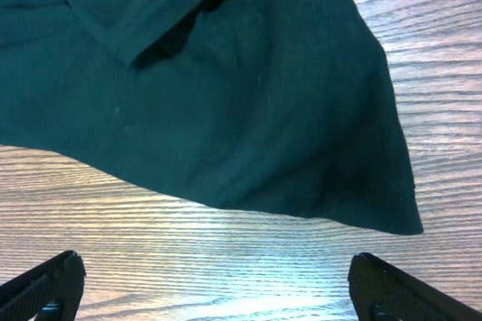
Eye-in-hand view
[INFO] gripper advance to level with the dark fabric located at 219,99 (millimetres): 121
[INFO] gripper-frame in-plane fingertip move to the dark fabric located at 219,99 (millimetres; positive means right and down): (2, -28)
